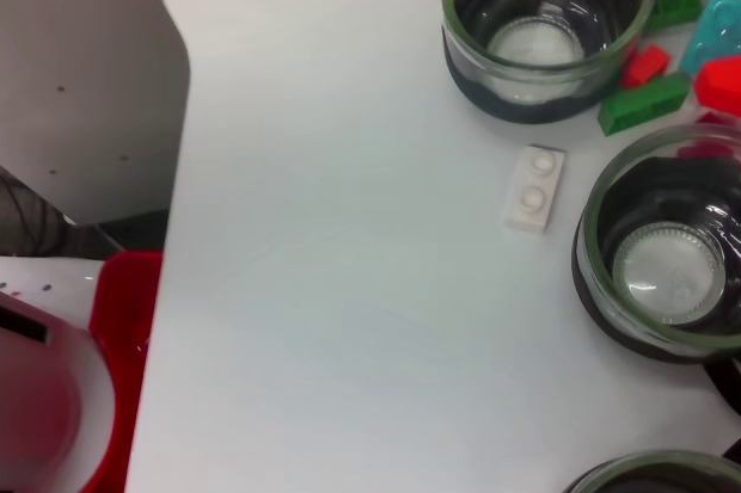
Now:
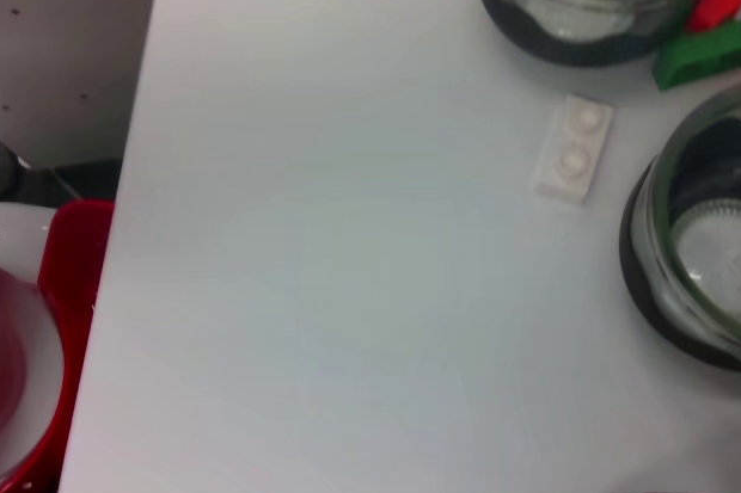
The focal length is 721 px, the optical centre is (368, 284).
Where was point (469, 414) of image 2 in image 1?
[457, 410]
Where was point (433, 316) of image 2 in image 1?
[424, 331]
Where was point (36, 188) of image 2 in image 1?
[81, 242]
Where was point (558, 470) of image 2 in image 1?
[532, 453]
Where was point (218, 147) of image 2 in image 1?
[244, 203]
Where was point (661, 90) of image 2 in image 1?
[606, 135]
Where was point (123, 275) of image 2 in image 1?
[172, 310]
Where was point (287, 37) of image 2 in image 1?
[297, 111]
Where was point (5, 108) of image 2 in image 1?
[52, 172]
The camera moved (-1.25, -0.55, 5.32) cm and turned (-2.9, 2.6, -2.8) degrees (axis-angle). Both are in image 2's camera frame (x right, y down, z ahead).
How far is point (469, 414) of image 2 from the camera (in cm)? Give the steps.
Match in image 1: (457, 410)
Lens distortion: small
With the camera's turn undone = (457, 410) rotated by (2.9, -2.6, 2.8) degrees = (418, 376)
Shift in x = 418 − 469 = -51 px
Pixels from centre = 418 − 368 = 50 px
Depth = (focal length × move right − pixels from centre × move ahead) ÷ shift = (721 × (-1.25) − 50 × 5.32) ÷ (-51) = (-901.25 − 266) ÷ (-51) = -1167.25 ÷ (-51) = 22.9 cm
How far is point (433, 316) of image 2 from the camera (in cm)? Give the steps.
Match in image 1: (424, 331)
Lens distortion: small
With the camera's turn undone = (424, 331) rotated by (2.9, -2.6, 2.8) degrees = (390, 296)
Shift in x = 390 − 433 = -43 px
Pixels from centre = 390 − 368 = 22 px
Depth = (focal length × move right − pixels from centre × move ahead) ÷ shift = (721 × (-1.25) − 22 × 5.32) ÷ (-43) = (-901.25 − 117.04) ÷ (-43) = -1018.29 ÷ (-43) = 23.7 cm
